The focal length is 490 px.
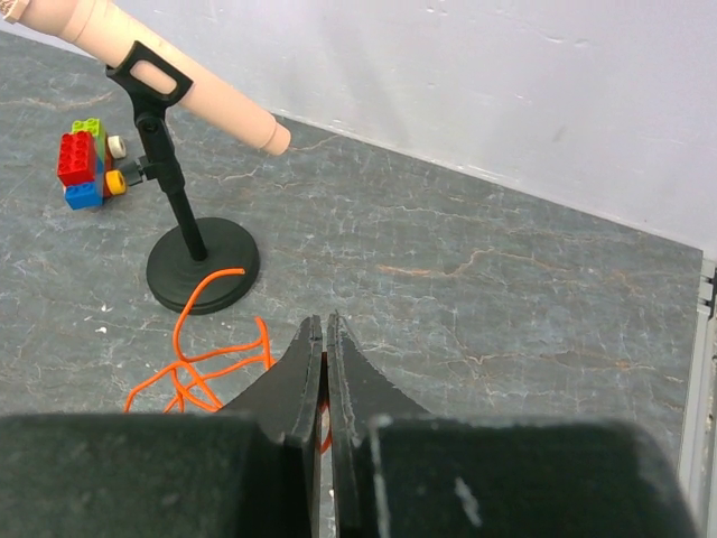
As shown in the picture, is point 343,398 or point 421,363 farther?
point 421,363

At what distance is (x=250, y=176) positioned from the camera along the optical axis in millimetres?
574

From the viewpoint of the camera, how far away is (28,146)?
60.7 centimetres

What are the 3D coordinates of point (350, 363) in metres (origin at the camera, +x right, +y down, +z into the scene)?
(-0.002, 0.020, 0.103)

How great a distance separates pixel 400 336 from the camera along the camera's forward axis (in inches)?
17.86

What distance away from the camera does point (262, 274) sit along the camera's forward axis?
493 millimetres

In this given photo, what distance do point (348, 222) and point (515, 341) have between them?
0.210 meters

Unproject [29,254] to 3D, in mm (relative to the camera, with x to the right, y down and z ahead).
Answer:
(-360, -15, 506)

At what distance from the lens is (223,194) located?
0.556m

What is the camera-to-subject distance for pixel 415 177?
1.877 ft

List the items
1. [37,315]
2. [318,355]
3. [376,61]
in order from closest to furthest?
[318,355]
[37,315]
[376,61]

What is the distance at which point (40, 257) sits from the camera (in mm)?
505

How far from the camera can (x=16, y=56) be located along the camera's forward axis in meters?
0.728

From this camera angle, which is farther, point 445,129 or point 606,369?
point 445,129

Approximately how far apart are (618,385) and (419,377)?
0.171 meters

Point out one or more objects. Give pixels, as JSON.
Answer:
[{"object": "thin orange wire", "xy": [194, 364]}]

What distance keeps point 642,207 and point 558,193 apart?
8.2 cm

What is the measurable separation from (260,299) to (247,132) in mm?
170
